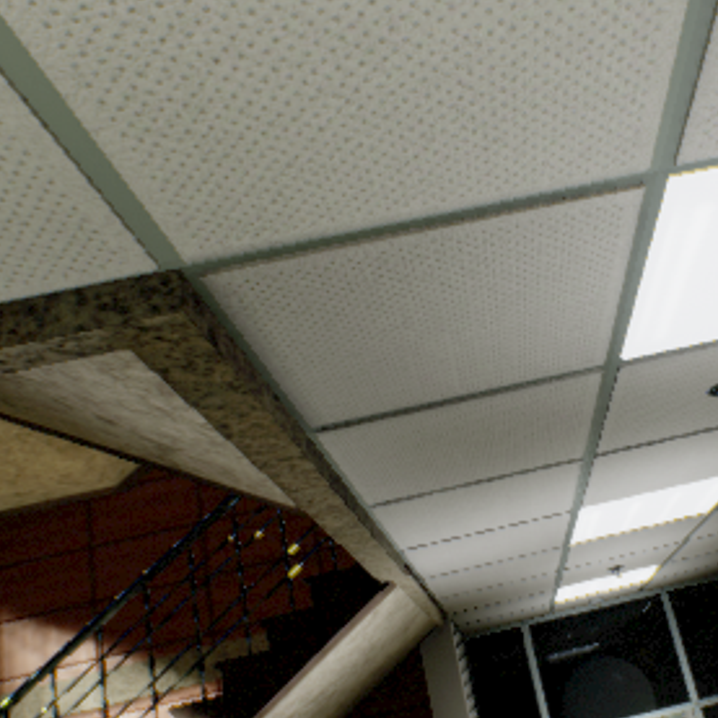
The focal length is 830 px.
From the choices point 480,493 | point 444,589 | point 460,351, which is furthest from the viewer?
point 444,589

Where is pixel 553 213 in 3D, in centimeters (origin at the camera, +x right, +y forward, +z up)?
(42, 175, 31)

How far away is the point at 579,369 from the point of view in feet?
8.36

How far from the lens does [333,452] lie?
2.87 metres

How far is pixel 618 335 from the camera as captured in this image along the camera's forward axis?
239 cm

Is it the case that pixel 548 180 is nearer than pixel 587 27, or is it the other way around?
pixel 587 27

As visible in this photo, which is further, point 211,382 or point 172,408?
point 172,408

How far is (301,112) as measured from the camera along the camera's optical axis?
1.40m

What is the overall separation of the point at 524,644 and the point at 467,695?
165 centimetres

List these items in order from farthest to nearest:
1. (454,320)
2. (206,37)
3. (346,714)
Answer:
1. (346,714)
2. (454,320)
3. (206,37)

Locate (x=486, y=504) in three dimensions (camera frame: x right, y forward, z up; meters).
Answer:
(0.62, 3.88, -0.70)

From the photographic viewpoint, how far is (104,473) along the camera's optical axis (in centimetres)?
773

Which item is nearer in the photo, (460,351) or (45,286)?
(45,286)

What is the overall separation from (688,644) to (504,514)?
221 inches

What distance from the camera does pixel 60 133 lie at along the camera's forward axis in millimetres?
1413

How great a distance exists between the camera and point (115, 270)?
1.74 meters

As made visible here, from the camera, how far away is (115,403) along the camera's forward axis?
325 centimetres

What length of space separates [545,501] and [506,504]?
24cm

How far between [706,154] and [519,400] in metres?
1.24

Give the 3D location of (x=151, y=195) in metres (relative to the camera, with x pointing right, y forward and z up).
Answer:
(-0.34, 1.55, 0.27)

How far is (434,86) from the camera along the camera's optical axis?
4.52 ft

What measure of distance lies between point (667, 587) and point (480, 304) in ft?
25.5
